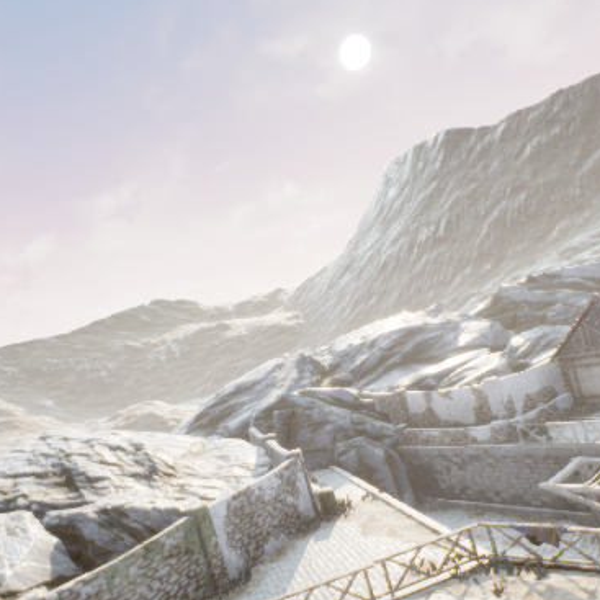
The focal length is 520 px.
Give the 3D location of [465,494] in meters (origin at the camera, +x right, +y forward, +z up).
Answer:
(8.80, 28.06, -10.73)

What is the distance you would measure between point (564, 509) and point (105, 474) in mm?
21531

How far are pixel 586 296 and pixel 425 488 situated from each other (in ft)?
81.0

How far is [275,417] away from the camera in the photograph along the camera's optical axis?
108 ft

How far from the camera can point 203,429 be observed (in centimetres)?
4118

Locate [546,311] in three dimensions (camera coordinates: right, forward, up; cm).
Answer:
(2019, 4552, -145)

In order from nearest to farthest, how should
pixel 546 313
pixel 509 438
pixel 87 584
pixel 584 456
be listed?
pixel 87 584, pixel 584 456, pixel 509 438, pixel 546 313

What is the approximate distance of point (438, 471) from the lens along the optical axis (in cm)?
2934

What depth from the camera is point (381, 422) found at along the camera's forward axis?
3311cm

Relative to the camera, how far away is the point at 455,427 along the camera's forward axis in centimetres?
2965

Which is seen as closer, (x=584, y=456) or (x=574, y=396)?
(x=584, y=456)

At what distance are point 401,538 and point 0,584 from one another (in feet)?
44.7

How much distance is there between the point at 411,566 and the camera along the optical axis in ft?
49.8

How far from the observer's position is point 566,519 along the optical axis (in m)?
23.9

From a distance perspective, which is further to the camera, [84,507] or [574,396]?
[574,396]

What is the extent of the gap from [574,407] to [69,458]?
27.2 m

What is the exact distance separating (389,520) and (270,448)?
337 inches

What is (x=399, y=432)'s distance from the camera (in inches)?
1236

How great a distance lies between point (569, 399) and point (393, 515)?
46.0ft

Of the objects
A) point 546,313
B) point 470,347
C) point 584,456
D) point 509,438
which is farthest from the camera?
point 546,313

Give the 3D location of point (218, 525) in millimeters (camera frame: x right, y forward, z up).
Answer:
(-3132, 18743, -8661)

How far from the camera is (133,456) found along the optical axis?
1056 inches

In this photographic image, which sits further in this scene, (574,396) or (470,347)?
(470,347)
